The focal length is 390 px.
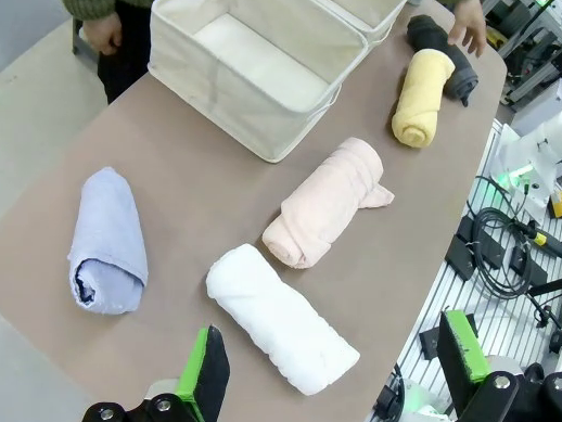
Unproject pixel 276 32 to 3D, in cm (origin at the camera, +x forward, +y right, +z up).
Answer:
(66.4, -1.0, 32.5)

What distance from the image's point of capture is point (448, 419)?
59.1 cm

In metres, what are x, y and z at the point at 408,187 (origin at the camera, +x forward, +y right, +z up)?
(0.675, 0.227, 0.043)

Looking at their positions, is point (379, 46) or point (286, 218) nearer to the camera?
point (286, 218)

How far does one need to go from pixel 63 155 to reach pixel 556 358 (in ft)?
4.003

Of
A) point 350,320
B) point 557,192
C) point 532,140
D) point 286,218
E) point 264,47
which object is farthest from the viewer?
point 557,192

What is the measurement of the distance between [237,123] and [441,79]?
1.366ft

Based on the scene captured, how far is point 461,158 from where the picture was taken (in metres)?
0.743

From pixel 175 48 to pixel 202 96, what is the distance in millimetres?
85

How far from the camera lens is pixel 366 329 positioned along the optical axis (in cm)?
56.4

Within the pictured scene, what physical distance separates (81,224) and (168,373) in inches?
8.65

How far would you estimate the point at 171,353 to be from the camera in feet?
1.564

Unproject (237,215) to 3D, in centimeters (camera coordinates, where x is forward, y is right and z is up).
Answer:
(56.6, -6.4, -0.6)

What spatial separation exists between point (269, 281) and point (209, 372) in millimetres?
359

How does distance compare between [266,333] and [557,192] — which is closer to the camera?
[266,333]

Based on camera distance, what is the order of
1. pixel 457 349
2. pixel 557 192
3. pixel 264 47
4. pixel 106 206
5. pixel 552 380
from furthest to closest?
1. pixel 557 192
2. pixel 264 47
3. pixel 106 206
4. pixel 457 349
5. pixel 552 380

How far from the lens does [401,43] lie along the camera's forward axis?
2.658ft

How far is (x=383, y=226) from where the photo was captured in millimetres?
633

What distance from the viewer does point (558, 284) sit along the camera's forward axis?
2.257 ft

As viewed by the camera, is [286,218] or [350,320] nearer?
[286,218]

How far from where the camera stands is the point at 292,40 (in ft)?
2.169

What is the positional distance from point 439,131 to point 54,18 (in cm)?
187.1

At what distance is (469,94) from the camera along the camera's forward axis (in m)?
0.785
